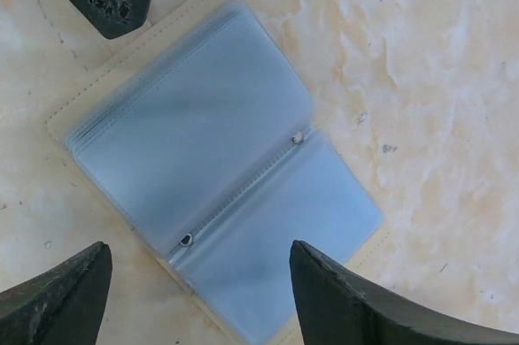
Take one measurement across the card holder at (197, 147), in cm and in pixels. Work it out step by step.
Real size ≈ 9.7 cm
Edges: (153, 249), (313, 112)
Apparent size = √((313 - 153)² + (249 - 112)²) = 211 px
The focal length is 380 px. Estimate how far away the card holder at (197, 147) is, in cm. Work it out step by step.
Distance from the camera = focal length · real size / apparent size = 380 · 9.7 / 211 = 17.5 cm
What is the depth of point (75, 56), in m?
0.15
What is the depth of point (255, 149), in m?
0.17
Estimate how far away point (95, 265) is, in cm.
12.6
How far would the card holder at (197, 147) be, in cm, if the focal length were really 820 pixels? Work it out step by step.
Distance from the camera = focal length · real size / apparent size = 820 · 9.7 / 211 = 37.7 cm
